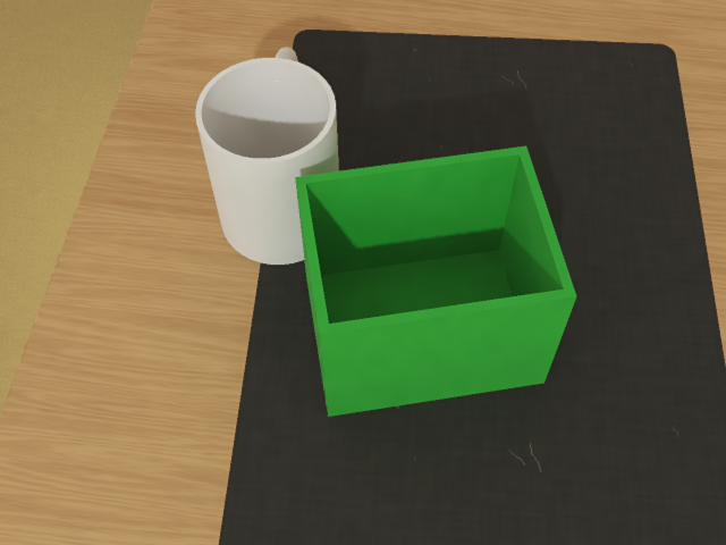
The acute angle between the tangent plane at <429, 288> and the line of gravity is 90°.
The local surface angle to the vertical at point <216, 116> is 0°.
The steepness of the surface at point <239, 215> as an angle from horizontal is 90°.
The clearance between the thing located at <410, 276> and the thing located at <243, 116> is 1 cm.
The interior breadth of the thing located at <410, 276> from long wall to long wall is 8 cm.
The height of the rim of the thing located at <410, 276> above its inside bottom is 9 cm.
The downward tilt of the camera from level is 58°.
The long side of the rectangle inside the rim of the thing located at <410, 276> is 11 cm.
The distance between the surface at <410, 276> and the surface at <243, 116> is 13 cm.
